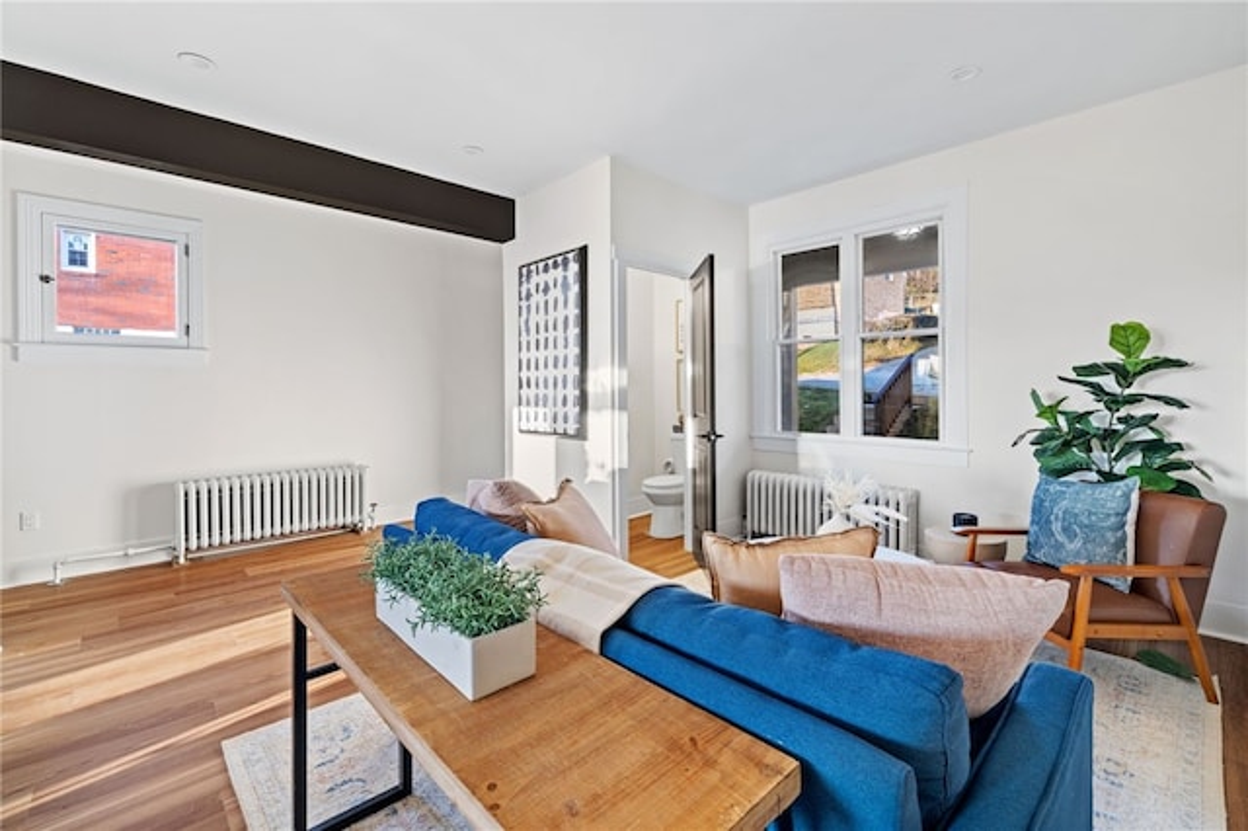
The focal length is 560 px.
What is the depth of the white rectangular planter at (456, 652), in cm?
92.2
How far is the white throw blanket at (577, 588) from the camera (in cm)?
118.4
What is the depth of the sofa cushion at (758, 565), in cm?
123.2
